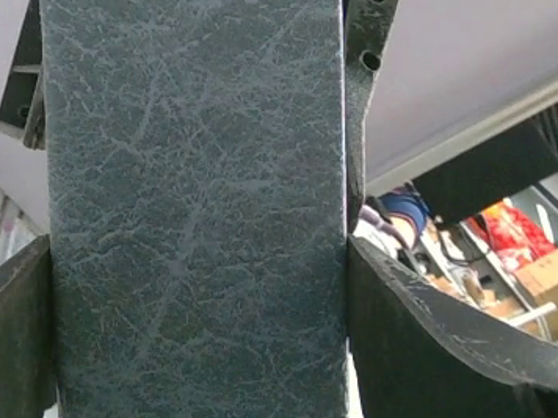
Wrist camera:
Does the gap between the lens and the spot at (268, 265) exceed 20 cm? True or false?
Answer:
false
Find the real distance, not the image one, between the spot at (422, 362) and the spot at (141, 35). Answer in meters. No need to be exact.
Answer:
about 0.08 m
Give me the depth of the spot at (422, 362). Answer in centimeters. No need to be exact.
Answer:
about 9 cm
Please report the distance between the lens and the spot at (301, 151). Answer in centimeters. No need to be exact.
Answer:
about 13 cm
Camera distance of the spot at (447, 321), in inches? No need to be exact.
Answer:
about 4 in
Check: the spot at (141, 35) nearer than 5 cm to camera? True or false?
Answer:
false
